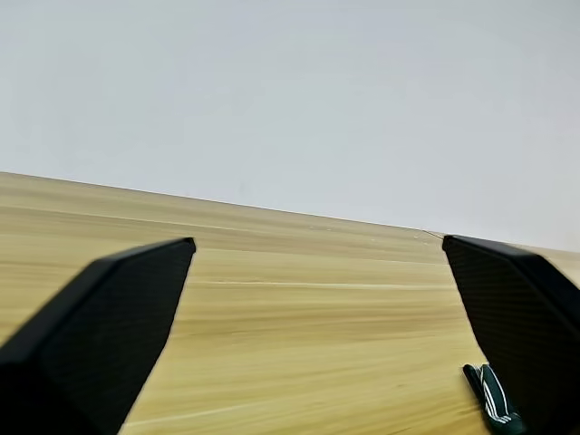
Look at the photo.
**Question:** The pale wall located at (290, 91) vs the point at (105, 79): is the first one nearer the camera?
**Answer:** No.

**Question:** How far from the camera would you say the point at (543, 172) is? I need it in inches.
**Answer:** I'd estimate 29.8 inches.

**Question:** Depth estimate for the point at (169, 90), please. I need it in inches.
**Answer:** 19.0 inches.

**Question:** Tell me how far it is between the pale wall located at (290, 91) and the point at (543, 172). I need it in inches.
**Answer:** I get 29.1 inches.

**Question:** Say which is more distant from the camera: the point at (192, 108) or the point at (391, 86).
**Answer:** The point at (391, 86) is deeper.

